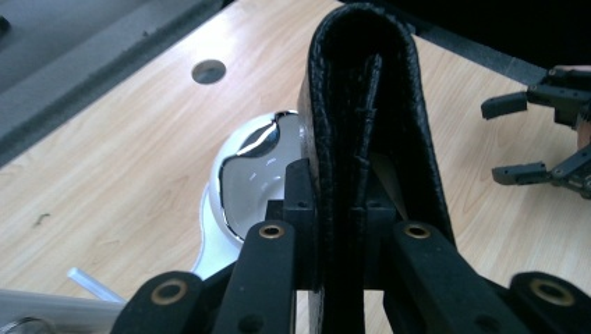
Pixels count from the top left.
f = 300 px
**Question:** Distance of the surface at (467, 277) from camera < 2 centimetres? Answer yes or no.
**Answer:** no

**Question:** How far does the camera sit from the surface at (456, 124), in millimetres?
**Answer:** It's about 388 millimetres away.

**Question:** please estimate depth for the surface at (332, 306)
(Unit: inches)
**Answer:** Maybe 3.1 inches.

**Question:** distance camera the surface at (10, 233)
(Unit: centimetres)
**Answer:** Roughly 32.4 centimetres.

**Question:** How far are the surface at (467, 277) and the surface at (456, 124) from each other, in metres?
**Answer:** Best guess: 0.383 metres.

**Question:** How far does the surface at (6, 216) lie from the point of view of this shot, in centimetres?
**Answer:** Maybe 33.3 centimetres.

